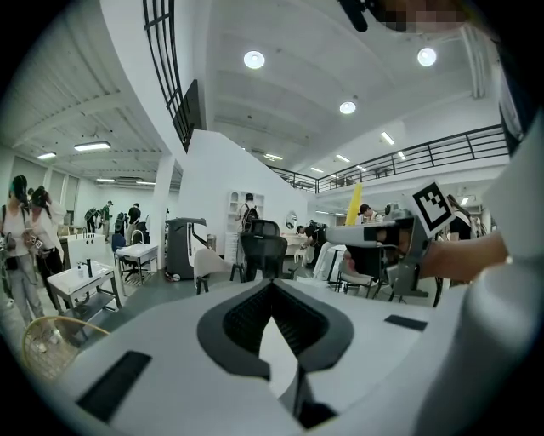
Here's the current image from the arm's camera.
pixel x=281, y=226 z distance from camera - 396 cm
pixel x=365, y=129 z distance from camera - 403 cm
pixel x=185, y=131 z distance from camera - 286 cm
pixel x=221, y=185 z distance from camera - 332 cm
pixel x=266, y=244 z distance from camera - 124 cm
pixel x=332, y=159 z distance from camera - 729 cm
